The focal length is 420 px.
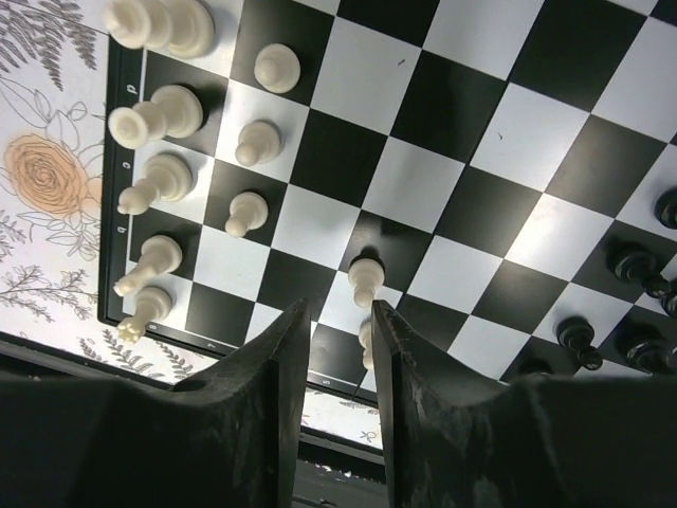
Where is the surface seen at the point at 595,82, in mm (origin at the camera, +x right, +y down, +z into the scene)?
(87, -61, 142)

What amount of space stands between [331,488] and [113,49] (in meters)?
0.288

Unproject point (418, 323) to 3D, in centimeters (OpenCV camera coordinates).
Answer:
(3.6, 3.1, 19.7)

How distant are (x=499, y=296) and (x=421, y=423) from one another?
0.137m

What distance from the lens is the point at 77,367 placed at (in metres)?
0.261

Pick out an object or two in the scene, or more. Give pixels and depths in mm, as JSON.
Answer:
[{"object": "stray cream pawn", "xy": [366, 278], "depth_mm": 177}]

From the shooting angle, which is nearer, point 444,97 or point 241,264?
point 444,97

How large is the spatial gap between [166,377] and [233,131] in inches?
6.60

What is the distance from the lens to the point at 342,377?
0.716 ft

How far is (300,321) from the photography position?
0.428 feet

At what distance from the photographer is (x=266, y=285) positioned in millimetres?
195

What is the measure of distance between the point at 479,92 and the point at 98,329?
237mm

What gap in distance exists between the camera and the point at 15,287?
232 mm

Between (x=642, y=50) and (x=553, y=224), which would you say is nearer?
(x=642, y=50)

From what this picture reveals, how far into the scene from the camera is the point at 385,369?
4.34 inches

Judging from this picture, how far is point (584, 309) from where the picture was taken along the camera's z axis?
0.606 ft

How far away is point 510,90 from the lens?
0.146 metres

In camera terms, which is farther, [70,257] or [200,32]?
[70,257]
